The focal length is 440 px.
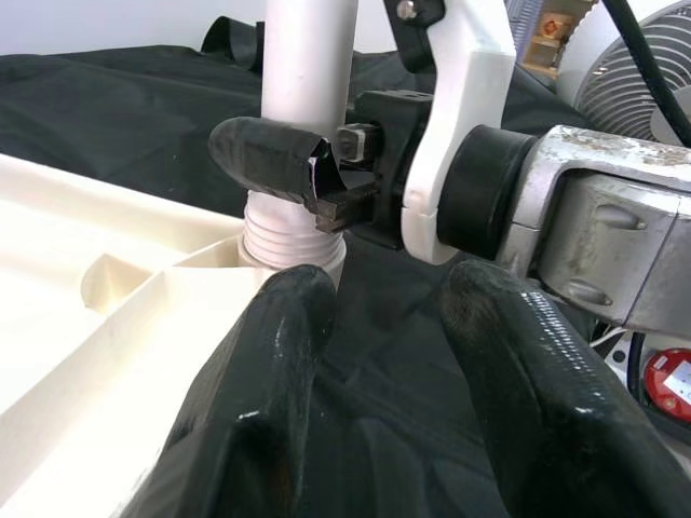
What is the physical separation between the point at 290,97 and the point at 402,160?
5.2 cm

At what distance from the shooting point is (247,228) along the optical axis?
192 millimetres

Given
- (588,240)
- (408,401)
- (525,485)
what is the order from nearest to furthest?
(525,485) → (588,240) → (408,401)

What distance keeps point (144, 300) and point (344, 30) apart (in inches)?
5.04

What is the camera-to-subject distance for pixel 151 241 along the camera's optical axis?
0.217 m

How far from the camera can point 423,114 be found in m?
0.135

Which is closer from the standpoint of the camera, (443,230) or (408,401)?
(443,230)

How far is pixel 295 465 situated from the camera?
64 millimetres

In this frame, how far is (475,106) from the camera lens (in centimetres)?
12.7

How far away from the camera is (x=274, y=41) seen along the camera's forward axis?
0.511 ft

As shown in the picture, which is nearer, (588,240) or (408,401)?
(588,240)

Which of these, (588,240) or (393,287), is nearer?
(588,240)

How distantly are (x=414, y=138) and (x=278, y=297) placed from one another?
0.080 metres

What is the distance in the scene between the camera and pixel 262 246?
18.9 centimetres

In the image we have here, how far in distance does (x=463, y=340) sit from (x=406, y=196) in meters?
0.060

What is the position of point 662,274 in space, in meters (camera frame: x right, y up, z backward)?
(0.078, -0.003, -0.106)

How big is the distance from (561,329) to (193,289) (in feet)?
0.526

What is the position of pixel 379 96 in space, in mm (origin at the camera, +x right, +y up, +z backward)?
(12, 56, -145)

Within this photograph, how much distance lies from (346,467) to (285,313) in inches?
5.01

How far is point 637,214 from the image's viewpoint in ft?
0.344

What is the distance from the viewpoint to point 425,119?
13.5 centimetres

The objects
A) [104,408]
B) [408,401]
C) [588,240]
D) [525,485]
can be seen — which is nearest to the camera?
[525,485]

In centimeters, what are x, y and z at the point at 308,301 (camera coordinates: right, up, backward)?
(-0.7, -0.7, -8.2)
